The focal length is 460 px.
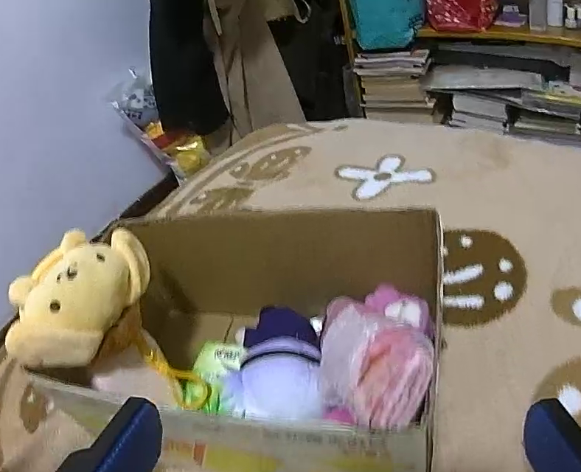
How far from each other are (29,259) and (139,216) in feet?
1.302

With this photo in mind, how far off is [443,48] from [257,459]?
114.1 cm

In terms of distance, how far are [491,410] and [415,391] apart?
124 mm

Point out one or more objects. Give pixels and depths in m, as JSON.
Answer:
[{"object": "box", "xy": [287, 442], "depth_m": 0.194}]

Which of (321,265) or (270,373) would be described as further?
(321,265)

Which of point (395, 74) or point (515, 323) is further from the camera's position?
point (395, 74)

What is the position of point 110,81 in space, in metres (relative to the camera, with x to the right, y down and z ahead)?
(-0.537, -0.457, 1.214)

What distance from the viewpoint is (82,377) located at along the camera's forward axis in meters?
0.259

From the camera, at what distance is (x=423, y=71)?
43.16 inches

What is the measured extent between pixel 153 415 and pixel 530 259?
0.349 metres

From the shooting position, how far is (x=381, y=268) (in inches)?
11.87

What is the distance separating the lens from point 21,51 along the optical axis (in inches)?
38.39

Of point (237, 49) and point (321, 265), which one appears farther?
point (237, 49)

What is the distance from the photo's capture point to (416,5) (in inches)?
39.59

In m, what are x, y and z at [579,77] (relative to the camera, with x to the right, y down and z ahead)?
(0.729, -0.430, 0.952)

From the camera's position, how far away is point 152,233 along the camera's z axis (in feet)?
1.105

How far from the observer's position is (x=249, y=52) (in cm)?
116.3

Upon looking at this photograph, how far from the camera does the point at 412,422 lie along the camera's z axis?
0.582 ft
